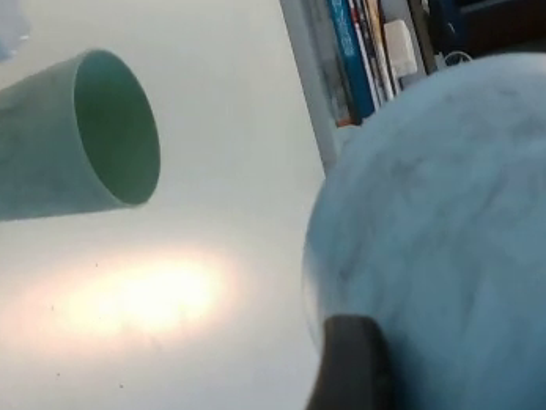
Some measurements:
point (x=431, y=275) depth (from camera): 11.0 cm
distance from camera to point (x=246, y=379): 71.3 cm
distance camera to point (x=151, y=377): 59.1 cm
lens-to-point (x=109, y=377) distance: 55.1 cm
sensor-to-point (x=274, y=316) distance: 79.1 cm
distance from camera to point (x=173, y=241): 66.3 cm
true distance point (x=151, y=377) to point (x=274, y=316): 21.4 cm
point (x=483, y=289) depth (from camera): 10.1 cm
